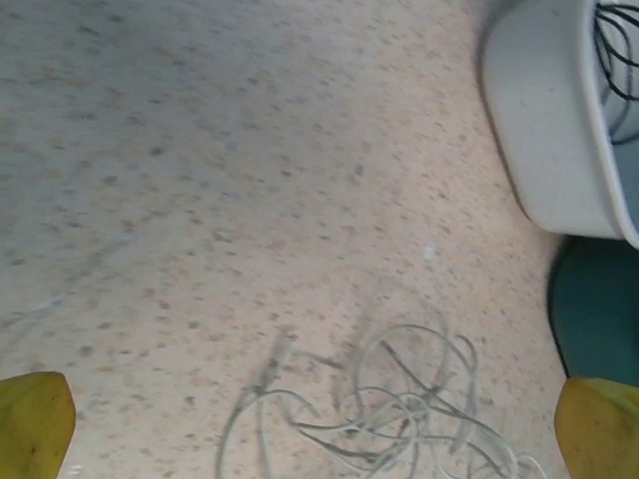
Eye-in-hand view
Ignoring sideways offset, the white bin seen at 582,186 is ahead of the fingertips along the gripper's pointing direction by 17.5 centimetres.
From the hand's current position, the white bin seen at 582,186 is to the right.
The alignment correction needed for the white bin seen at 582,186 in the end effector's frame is 14.4 centimetres to the right and 2.7 centimetres down.
